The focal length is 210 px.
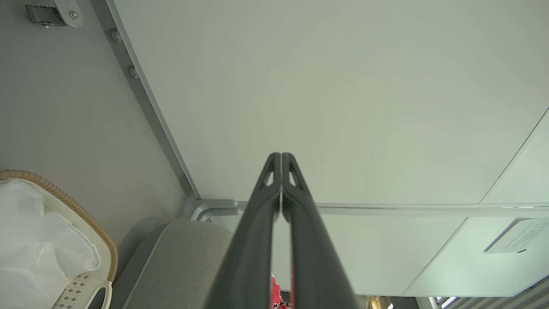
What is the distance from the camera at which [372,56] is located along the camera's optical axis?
1.596 ft

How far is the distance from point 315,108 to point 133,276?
679 millimetres

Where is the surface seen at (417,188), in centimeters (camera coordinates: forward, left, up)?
(71.5, -49.9, -14.4)

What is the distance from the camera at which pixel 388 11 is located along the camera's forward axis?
0.43 metres

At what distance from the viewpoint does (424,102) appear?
532 mm

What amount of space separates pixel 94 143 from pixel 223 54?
0.39 m

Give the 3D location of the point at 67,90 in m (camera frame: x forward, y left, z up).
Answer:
(0.438, 0.457, 0.124)

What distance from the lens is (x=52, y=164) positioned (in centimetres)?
40.5

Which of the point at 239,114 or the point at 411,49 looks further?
the point at 239,114

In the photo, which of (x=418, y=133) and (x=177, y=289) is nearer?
(x=177, y=289)

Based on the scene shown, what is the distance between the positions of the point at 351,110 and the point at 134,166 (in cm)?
66.0

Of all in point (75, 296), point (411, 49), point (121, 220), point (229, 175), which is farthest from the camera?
point (229, 175)

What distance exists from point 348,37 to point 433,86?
247 millimetres

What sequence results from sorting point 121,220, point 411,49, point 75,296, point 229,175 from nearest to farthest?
1. point 75,296
2. point 411,49
3. point 121,220
4. point 229,175

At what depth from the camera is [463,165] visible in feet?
2.07

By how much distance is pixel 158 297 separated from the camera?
48.1 centimetres

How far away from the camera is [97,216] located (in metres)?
0.50

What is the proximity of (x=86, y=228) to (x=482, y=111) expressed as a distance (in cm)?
91.9

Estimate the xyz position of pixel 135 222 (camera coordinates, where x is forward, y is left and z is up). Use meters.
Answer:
(0.621, 0.422, -0.229)

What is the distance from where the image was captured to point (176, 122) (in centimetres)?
66.4

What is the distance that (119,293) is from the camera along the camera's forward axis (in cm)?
51.3

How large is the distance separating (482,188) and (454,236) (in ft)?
0.93

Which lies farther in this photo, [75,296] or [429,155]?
[429,155]
